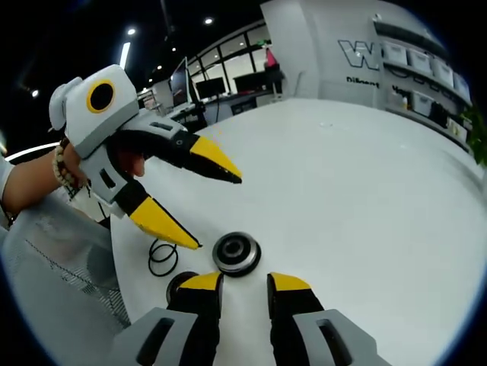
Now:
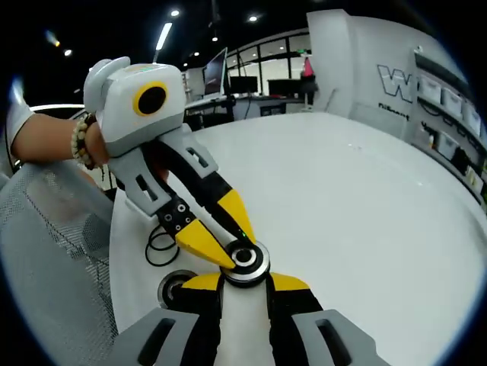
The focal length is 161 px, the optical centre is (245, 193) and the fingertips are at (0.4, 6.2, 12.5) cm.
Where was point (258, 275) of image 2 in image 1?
[248, 261]
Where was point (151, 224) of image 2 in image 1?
[148, 239]
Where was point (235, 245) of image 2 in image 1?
[224, 239]
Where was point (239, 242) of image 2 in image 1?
[227, 236]
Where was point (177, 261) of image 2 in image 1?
[178, 267]
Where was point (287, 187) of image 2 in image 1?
[265, 178]
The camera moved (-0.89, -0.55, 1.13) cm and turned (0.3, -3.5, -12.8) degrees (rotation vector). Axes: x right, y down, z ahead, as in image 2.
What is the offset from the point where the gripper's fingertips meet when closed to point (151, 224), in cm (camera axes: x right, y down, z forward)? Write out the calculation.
Match in image 1: (148, 239)
Lens distortion: too large to triangulate
Depth ≈ 18.2 cm
Right of the camera ≈ -12.3 cm
Down from the camera ≈ 4.0 cm
Offset = (right, down, depth) − fingertips = (-12.3, 4.0, 18.2) − (0.4, 6.2, 12.5) = (-12.7, -2.2, 5.7) cm
Between the fingers? no
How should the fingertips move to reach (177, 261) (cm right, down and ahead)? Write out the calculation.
Match in image 1: (178, 267)
Lens distortion: too large to triangulate
Depth ≈ 14.0 cm
Right of the camera ≈ -6.7 cm
Down from the camera ≈ 6.7 cm
Offset = (right, down, depth) − fingertips = (-6.7, 6.7, 14.0) − (0.4, 6.2, 12.5) = (-7.1, 0.5, 1.5) cm
Between the fingers? no
